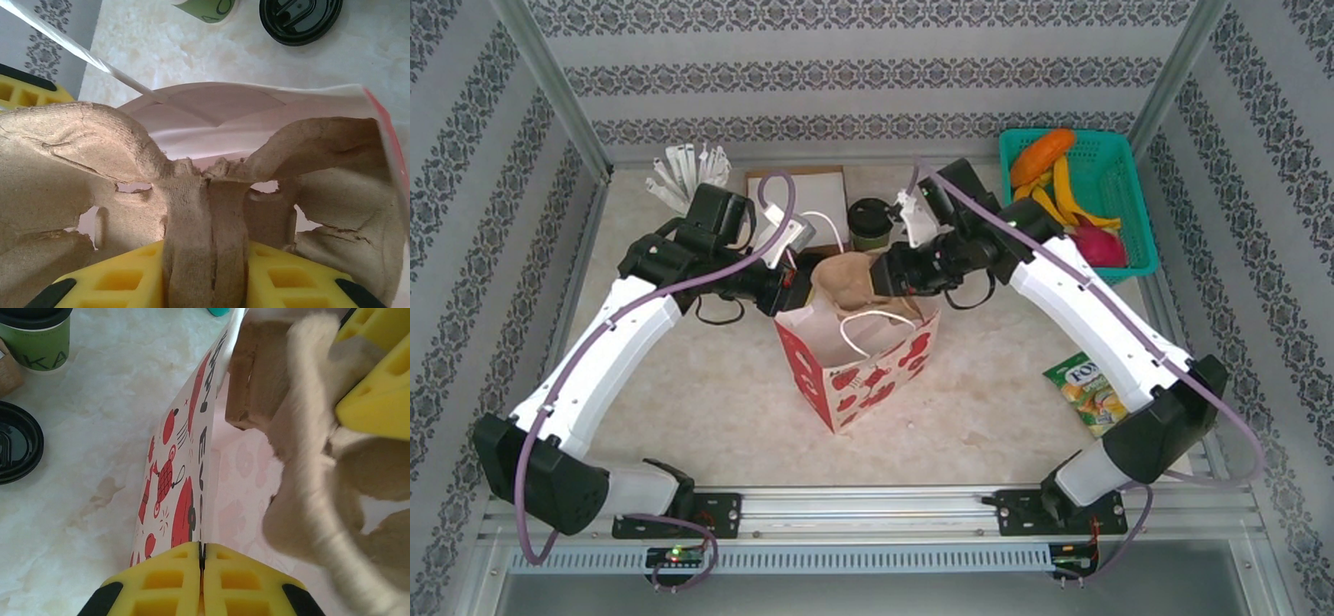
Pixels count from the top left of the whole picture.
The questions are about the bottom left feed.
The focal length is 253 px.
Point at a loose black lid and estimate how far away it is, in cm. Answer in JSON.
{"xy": [13, 439], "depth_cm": 27.8}
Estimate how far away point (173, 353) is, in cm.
40.8
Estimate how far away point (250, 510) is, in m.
0.337
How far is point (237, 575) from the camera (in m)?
0.073
